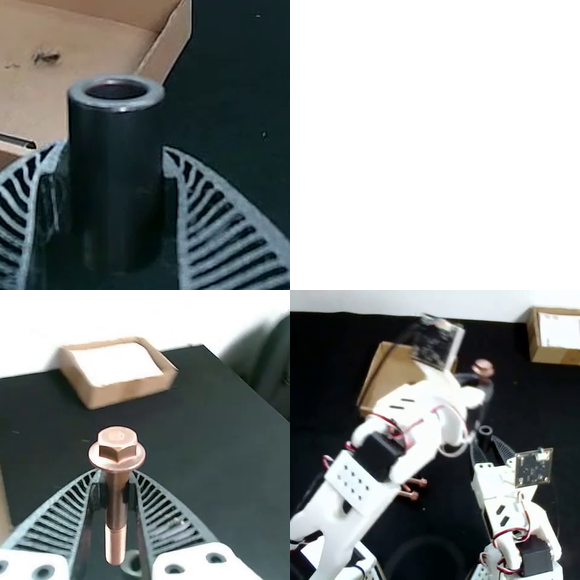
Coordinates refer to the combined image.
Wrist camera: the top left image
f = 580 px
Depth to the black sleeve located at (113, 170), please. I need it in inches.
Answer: 4.5 in
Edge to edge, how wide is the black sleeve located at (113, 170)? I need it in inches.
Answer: 0.7 in
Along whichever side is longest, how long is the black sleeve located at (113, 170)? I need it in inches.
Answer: 1.6 in
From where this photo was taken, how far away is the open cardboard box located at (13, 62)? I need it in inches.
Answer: 14.8 in
